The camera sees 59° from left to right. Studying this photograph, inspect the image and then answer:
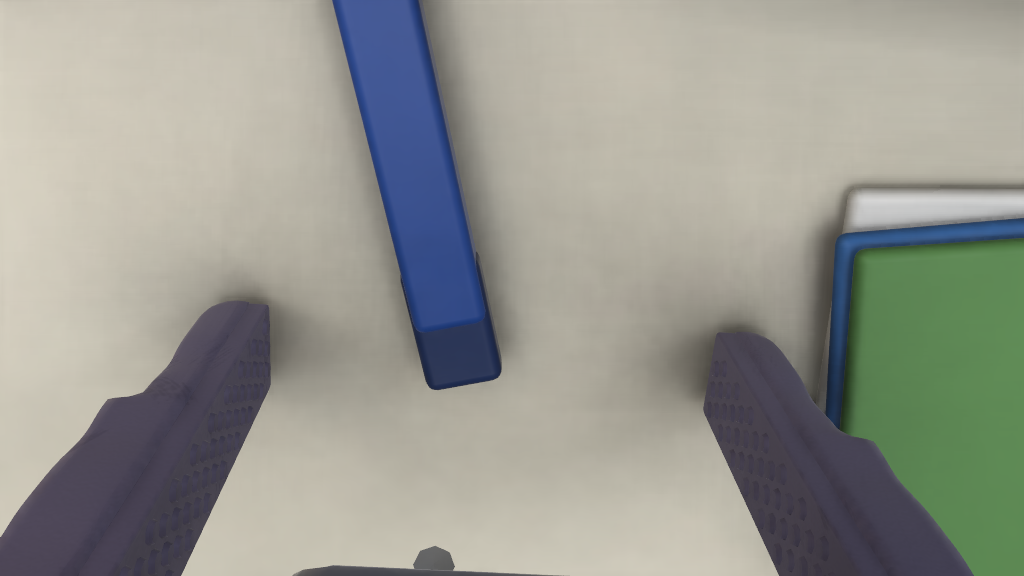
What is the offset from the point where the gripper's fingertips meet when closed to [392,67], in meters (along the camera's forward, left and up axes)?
(-0.028, 0.015, 0.047)

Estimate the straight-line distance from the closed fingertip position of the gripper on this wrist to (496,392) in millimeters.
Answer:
9

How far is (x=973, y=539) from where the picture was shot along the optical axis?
0.17m

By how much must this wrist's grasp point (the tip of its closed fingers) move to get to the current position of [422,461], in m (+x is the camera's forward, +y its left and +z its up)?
(0.010, 0.014, -0.021)

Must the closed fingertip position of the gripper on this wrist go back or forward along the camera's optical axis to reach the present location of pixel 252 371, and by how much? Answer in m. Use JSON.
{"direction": "back", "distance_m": 0.019}

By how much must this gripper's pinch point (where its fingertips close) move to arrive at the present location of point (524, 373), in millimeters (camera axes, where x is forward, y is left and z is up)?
(4, -6, -3)

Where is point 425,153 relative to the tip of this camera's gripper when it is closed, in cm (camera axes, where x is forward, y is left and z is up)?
(-2.3, 1.0, 3.5)

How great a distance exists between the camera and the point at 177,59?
0.15m

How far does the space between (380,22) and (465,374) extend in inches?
2.43

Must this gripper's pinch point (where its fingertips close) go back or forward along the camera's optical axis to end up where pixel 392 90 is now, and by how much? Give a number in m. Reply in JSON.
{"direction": "back", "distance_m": 0.026}

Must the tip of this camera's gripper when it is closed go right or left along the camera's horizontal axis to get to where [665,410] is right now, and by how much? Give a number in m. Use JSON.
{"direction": "right", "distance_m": 0.033}

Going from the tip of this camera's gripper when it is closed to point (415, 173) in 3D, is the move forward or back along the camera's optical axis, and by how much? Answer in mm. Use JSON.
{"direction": "back", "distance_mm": 21}

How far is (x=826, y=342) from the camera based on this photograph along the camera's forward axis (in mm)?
169

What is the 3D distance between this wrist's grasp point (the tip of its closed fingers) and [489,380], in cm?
0.6

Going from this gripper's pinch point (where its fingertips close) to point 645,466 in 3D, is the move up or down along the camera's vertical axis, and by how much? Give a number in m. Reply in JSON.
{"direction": "down", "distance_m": 0.022}

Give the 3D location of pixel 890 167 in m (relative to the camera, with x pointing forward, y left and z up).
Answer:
(0.159, -0.066, 0.021)

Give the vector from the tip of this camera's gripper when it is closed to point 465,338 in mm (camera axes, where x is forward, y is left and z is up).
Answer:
(-9, 5, 4)

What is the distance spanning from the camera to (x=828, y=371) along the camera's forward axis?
0.548ft
